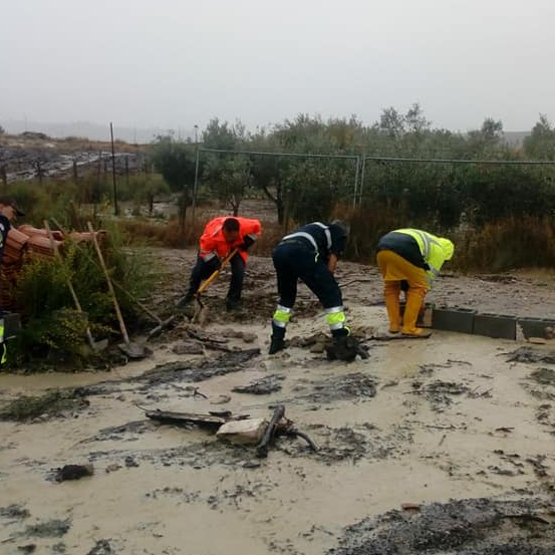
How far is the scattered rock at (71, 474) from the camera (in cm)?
420.7
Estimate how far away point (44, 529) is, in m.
3.594
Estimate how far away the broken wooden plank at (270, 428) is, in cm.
468.4
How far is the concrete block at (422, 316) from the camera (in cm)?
825.0
